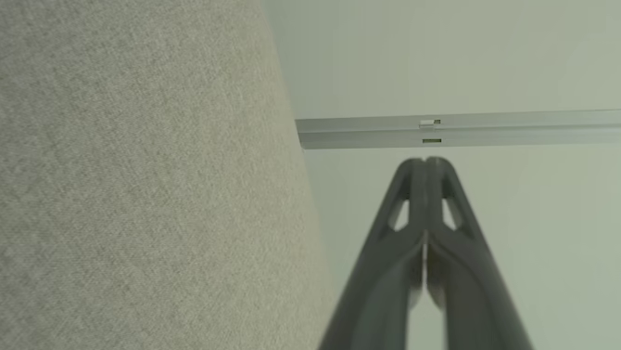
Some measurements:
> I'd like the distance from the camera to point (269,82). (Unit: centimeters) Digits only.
37.1
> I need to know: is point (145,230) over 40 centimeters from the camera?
No.
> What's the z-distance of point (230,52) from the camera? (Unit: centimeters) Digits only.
30.6
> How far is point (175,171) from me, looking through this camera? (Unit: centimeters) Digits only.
24.6
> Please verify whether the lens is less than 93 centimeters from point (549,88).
Yes.
